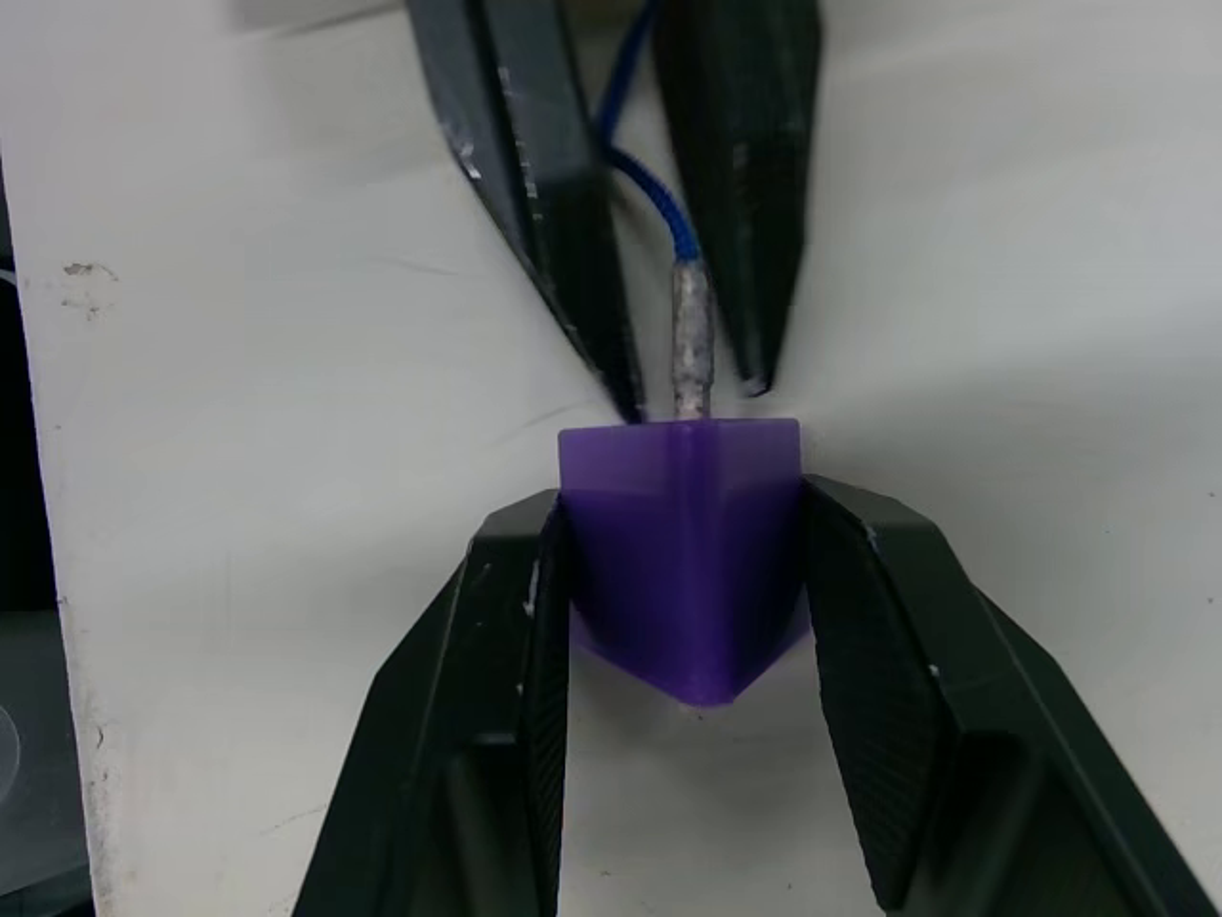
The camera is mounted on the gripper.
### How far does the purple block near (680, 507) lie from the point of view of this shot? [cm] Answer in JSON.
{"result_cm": 7.6}

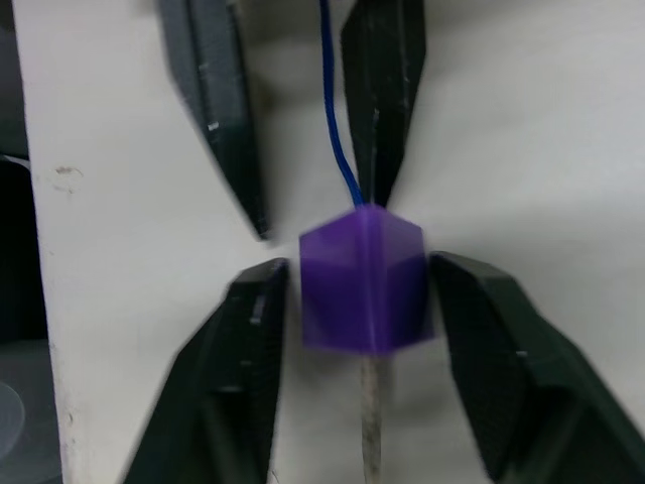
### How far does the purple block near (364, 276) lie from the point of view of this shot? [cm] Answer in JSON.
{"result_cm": 7.7}

